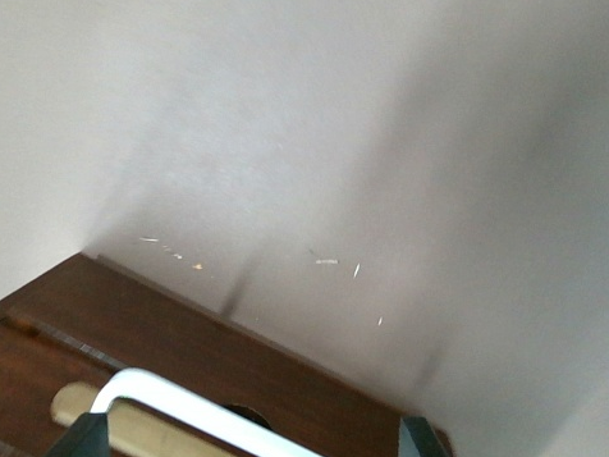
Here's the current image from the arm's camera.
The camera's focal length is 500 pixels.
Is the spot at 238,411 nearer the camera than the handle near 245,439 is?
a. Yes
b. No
b.
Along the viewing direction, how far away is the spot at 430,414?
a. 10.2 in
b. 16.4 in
b.
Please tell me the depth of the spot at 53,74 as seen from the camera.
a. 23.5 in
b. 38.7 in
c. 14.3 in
c.
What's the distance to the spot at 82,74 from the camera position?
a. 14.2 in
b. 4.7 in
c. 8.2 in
a.
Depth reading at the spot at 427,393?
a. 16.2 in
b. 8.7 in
a.
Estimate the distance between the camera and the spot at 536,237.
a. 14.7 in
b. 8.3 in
a.
